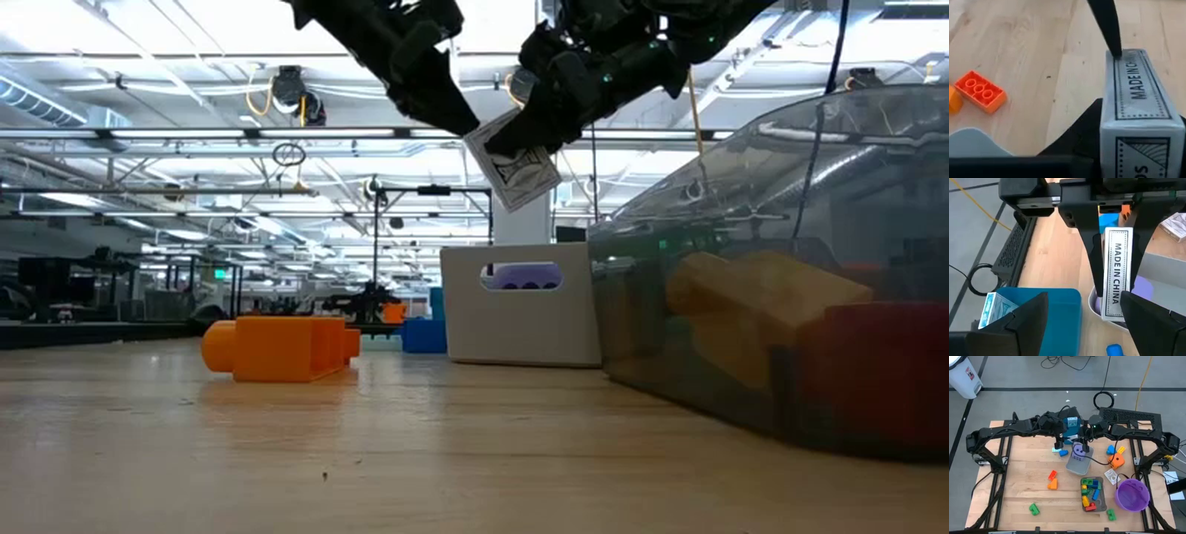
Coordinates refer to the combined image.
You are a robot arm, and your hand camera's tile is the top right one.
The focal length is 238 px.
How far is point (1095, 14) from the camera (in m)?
0.090
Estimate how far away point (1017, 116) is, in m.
0.320
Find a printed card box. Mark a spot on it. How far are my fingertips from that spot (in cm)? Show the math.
Where the fingertips would meet: pixel (1124, 107), depth ≈ 10.9 cm
Printed card box: pixel (1140, 109), depth ≈ 5.8 cm
Ahead = object depth - fingertip depth = 5.8 - 10.9 = -5.1 cm
Right of the fingertips ≈ -0.1 cm
Down from the fingertips ≈ -0.8 cm
Straight-line distance = √(ahead² + right² + down²) = √((-5.1)² + (-0.1)² + (-0.8)²) = 5.2 cm
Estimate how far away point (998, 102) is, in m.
0.317
